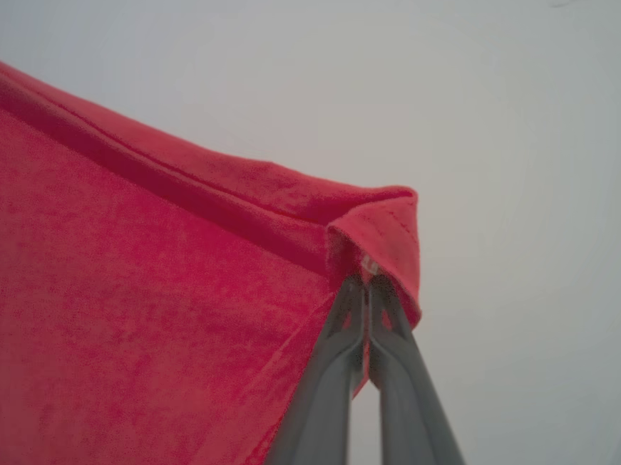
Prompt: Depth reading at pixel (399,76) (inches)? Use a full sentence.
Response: The camera's distance to pixel (399,76) comes out to 14in.

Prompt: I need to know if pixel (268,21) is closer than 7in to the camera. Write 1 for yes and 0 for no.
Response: 0

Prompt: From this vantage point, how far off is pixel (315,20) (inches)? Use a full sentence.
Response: The distance between the lens and pixel (315,20) is 14in.

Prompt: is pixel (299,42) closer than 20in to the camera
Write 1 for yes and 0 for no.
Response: 1

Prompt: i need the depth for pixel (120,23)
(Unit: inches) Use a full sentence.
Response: In this image, the depth of pixel (120,23) is roughly 15in.

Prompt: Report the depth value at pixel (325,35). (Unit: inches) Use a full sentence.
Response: The camera sees pixel (325,35) at a depth of 14in.

